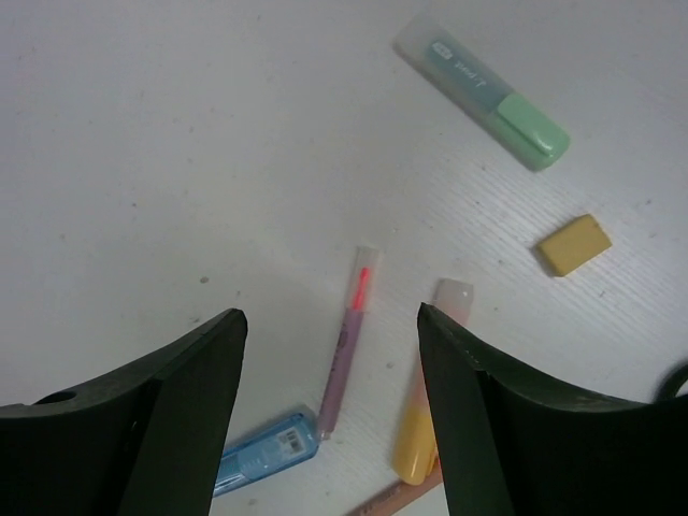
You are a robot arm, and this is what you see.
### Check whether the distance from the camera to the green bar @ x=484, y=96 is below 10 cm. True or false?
false

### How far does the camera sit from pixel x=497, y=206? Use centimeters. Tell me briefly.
The depth of pixel x=497, y=206 is 25.1 cm.

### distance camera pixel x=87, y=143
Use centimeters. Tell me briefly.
The distance from the camera to pixel x=87, y=143 is 28.7 cm.

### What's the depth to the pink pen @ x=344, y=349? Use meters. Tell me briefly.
The estimated depth of the pink pen @ x=344, y=349 from the camera is 0.257 m.

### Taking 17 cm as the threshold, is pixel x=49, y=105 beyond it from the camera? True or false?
true

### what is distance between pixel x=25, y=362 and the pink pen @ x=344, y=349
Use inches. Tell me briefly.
A straight line from pixel x=25, y=362 to the pink pen @ x=344, y=349 would be 8.7 in long.

